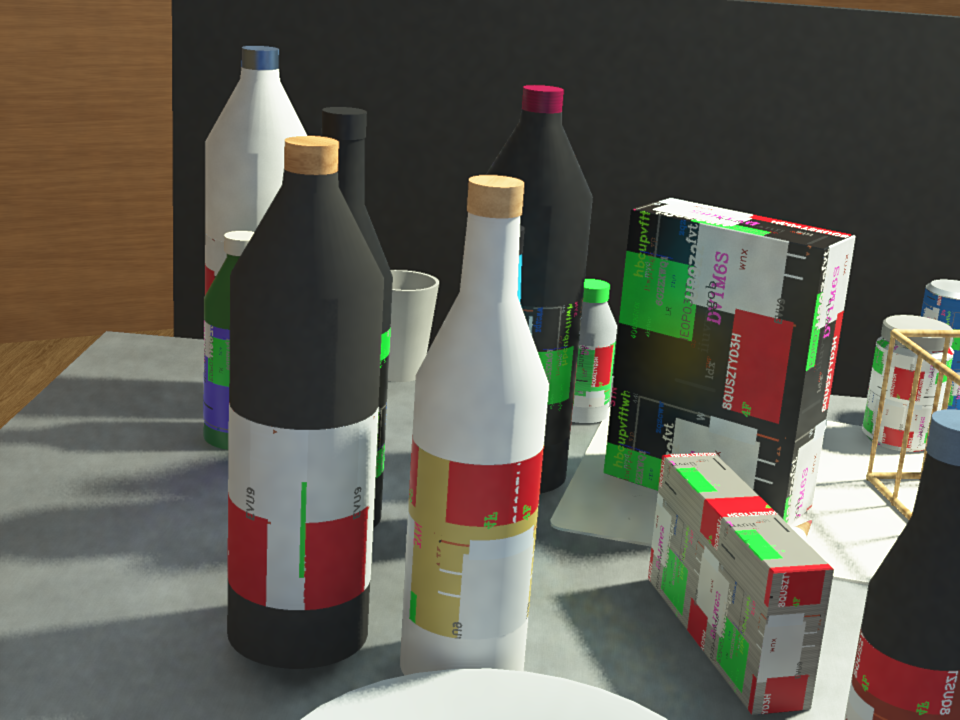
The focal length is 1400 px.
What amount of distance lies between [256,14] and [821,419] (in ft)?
2.735

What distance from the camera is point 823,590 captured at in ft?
2.644

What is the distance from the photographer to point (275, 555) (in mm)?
815

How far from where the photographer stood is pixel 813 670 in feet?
2.703

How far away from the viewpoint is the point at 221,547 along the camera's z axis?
980 mm

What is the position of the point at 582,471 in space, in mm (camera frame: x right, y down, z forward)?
(84, 91, 1143)

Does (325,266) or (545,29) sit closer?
(325,266)

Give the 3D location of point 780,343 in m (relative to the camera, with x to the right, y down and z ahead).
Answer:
(0.220, -0.012, 1.023)

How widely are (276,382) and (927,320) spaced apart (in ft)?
2.253

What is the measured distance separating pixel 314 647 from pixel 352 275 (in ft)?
0.752

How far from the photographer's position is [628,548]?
1.021 m

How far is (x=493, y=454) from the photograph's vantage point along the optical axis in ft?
2.526

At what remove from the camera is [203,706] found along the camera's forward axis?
795mm

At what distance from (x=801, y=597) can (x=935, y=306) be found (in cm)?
53.9

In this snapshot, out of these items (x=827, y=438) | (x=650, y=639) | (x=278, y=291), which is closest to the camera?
(x=278, y=291)

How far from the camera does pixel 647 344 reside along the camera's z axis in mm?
1089

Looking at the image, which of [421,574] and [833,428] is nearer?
[421,574]
